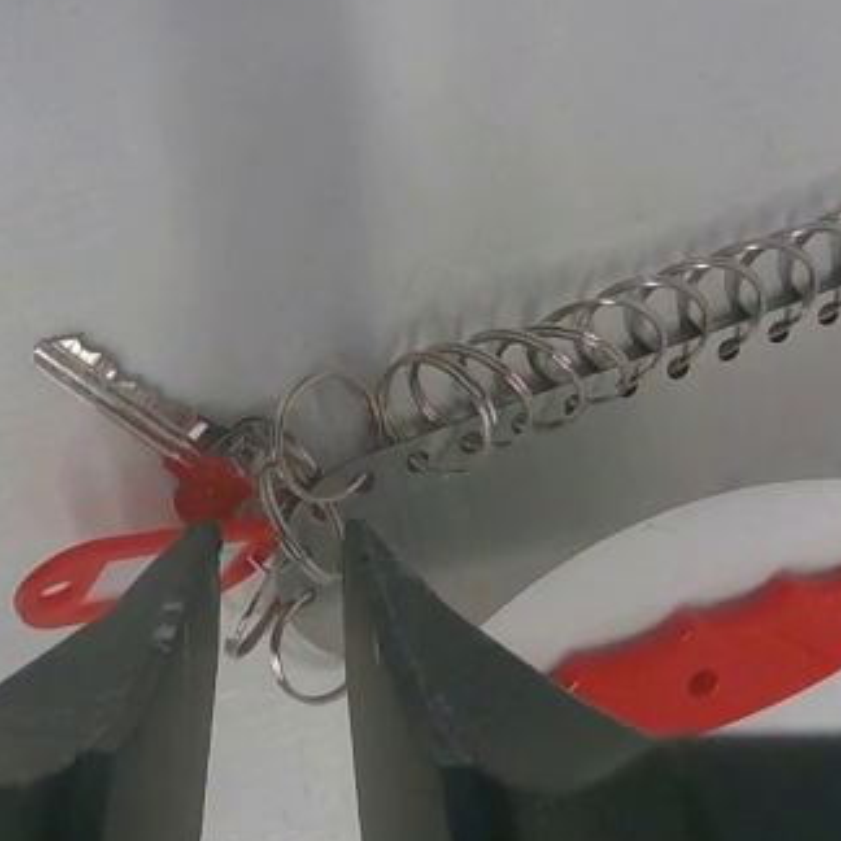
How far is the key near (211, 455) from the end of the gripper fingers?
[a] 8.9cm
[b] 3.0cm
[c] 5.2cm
b
